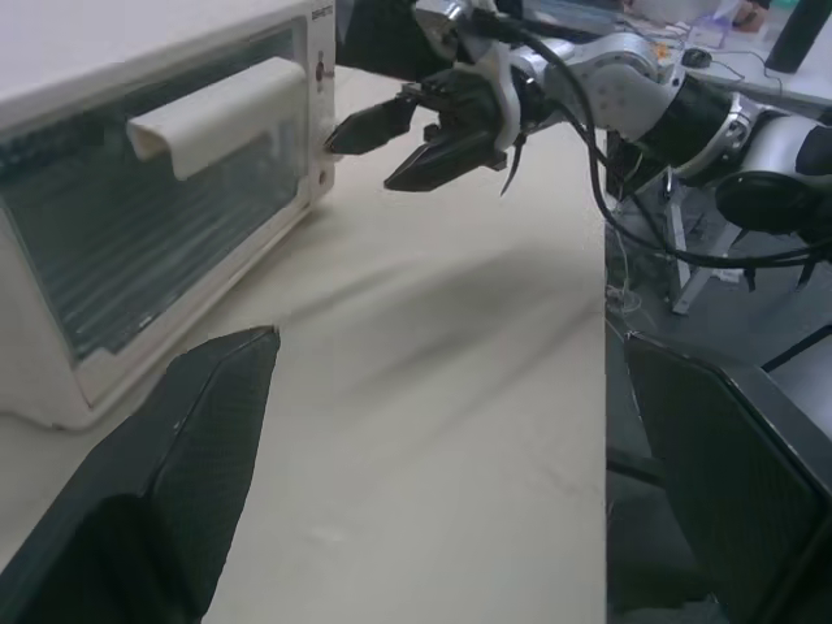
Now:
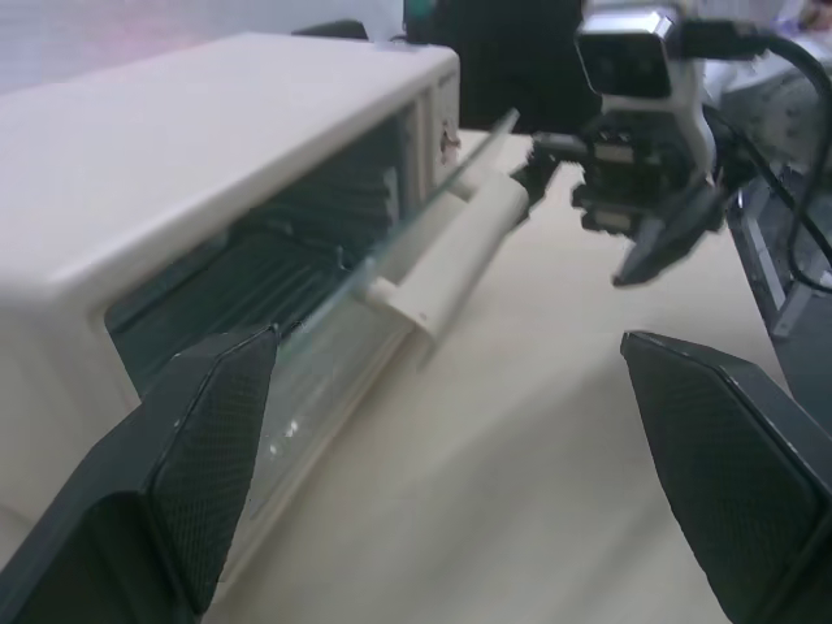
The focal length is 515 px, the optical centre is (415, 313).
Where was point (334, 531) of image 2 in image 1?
hidden
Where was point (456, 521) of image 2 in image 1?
[320, 381]
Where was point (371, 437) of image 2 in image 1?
[259, 315]
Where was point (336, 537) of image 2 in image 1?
hidden
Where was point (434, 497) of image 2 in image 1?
[305, 362]
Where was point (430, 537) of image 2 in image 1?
[297, 391]
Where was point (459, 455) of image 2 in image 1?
[333, 334]
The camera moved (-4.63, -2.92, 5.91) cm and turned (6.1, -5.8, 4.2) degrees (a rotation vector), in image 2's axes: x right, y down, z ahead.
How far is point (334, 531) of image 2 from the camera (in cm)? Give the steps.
In image 1: hidden, so can't triangulate
Depth by eye ≈ 27.5 cm
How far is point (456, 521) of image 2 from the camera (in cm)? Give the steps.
In image 1: (320, 381)
Lens distortion: small
Corrected for the turn = (320, 381) rotated by (-6.1, 5.8, -4.2) degrees = (379, 442)
Parallax in y = 442 - 521 = -79 px
Pixels from centre = 442 - 313 = 129 px
Depth = (focal length * move down - pixels from centre * move ahead) / parallax = (515 * (-2.92) - 129 * 5.91) / (-79) = (-1503.8 - 762.39) / (-79) = -2266.19 / (-79) = 28.7 cm
